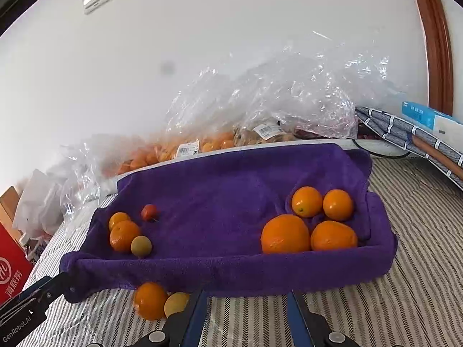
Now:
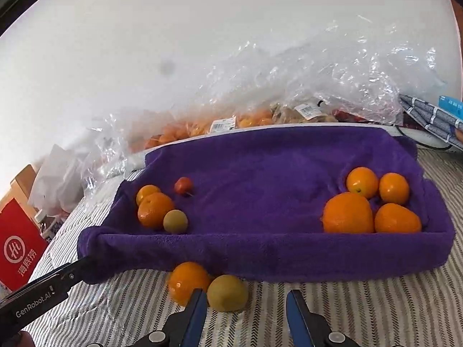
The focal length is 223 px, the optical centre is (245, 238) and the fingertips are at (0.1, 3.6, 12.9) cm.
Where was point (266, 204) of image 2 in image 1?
[221, 227]
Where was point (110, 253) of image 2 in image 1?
[87, 275]
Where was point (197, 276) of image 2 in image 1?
[156, 294]
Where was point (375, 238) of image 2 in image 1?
[312, 255]
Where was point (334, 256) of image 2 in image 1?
[276, 273]
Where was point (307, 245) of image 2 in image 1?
[251, 264]
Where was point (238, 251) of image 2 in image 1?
[189, 272]
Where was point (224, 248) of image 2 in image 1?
[177, 270]
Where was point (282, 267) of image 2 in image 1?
[228, 285]
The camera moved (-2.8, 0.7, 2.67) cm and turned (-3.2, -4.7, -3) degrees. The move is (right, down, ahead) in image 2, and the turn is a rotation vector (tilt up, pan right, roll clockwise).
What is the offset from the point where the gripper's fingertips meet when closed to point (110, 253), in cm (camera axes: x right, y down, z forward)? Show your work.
Match in image 1: (87, 275)
Lens distortion: too large to triangulate
Estimated depth ≈ 19.1 cm
Right of the camera ≈ -13.3 cm
Down from the camera ≈ 1.4 cm
From the fingertips = (right, down, depth) - fingertips = (-13.3, 1.4, 19.1) - (0.1, 3.6, 12.9) = (-13.4, -2.2, 6.2) cm
Between the fingers? no
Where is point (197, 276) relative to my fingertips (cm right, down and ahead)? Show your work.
Match in image 1: (156, 294)
Lens distortion: too large to triangulate
Estimated depth ≈ 15.0 cm
Right of the camera = (x - centre x) * depth / focal length = (197 - 245) * 15.0 / 223 = -3.2 cm
Down from the camera = (y - centre y) * depth / focal length = (276 - 238) * 15.0 / 223 = 2.6 cm
From the fingertips = (right, down, depth) - fingertips = (-3.2, 2.6, 15.0) - (0.1, 3.6, 12.9) = (-3.3, -1.0, 2.1) cm
Between the fingers? no
